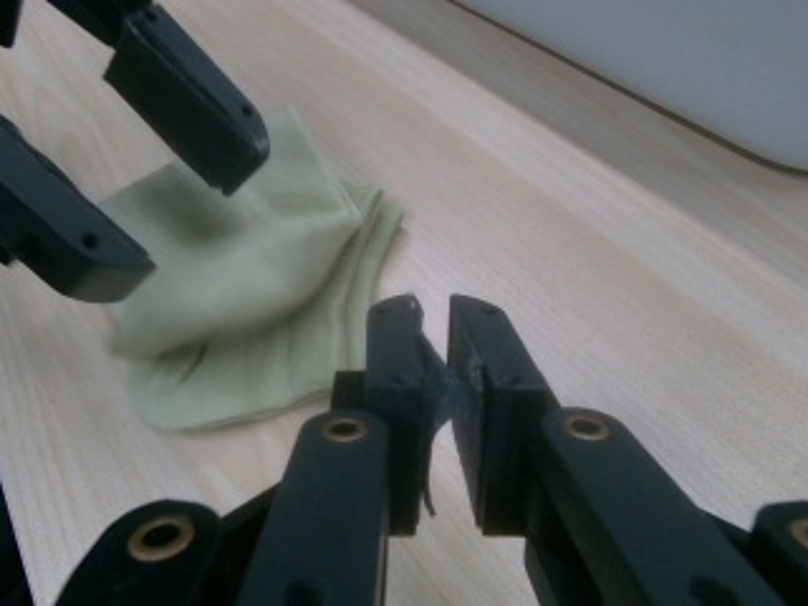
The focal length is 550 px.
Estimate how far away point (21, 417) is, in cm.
17.3
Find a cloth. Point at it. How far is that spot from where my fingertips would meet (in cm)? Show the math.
Where the fingertips would meet: at (423, 335), depth ≈ 11.2 cm
Cloth: at (241, 367), depth ≈ 17.0 cm
Ahead = object depth - fingertip depth = 17.0 - 11.2 = 5.8 cm
Right of the fingertips ≈ -5.2 cm
Down from the fingertips ≈ 1.3 cm
Total distance = √(ahead² + right² + down²) = √(5.8² + (-5.2)² + 1.3²) = 7.9 cm
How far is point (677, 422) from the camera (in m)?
0.140
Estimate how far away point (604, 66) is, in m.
0.201
